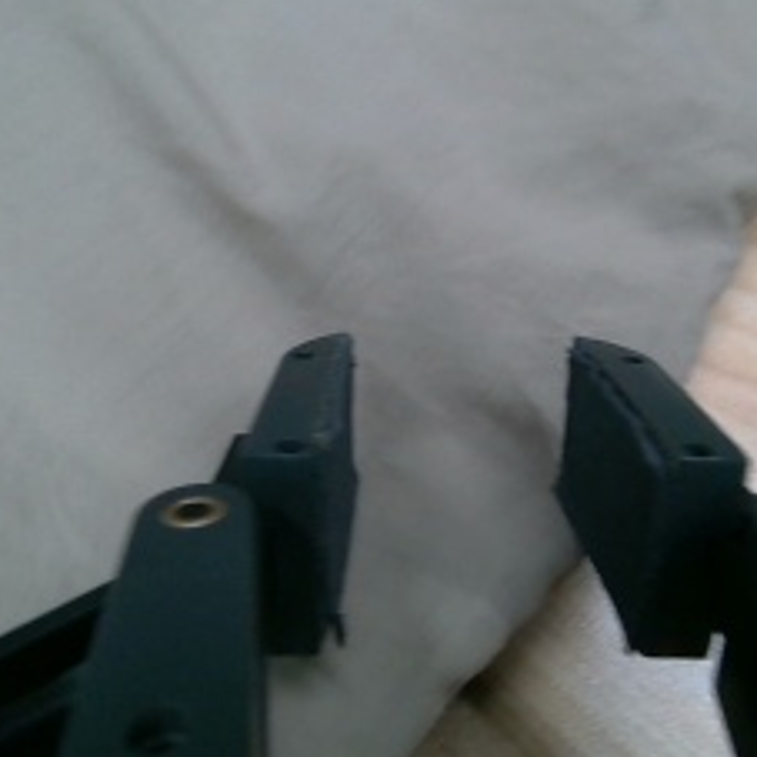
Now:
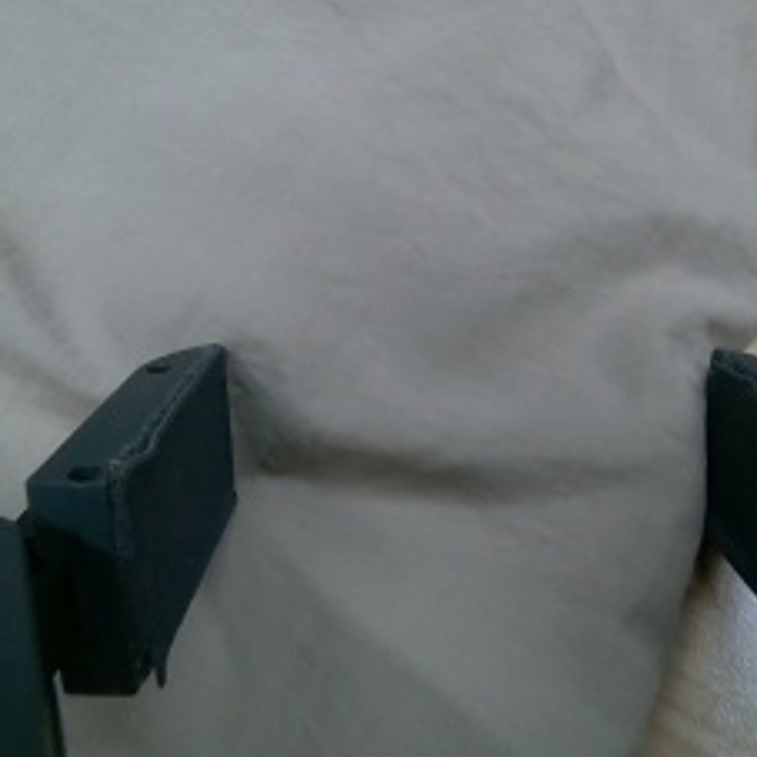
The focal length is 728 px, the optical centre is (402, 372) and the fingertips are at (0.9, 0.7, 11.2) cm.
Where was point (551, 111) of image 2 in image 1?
[613, 20]
